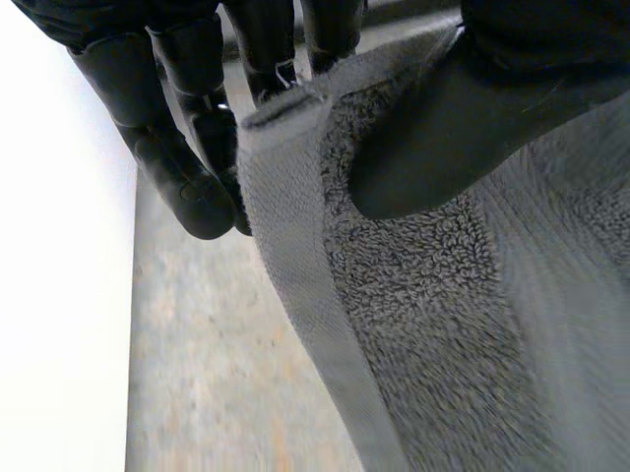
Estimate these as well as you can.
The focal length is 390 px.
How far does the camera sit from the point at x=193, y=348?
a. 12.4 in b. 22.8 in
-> b
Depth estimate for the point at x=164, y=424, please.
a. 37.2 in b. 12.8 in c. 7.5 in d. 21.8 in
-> d
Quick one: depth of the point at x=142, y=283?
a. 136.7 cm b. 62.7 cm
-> b
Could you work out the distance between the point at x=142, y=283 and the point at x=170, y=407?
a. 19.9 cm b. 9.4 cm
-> a
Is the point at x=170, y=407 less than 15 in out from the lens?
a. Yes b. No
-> b
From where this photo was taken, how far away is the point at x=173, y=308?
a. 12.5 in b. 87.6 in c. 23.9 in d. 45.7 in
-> c
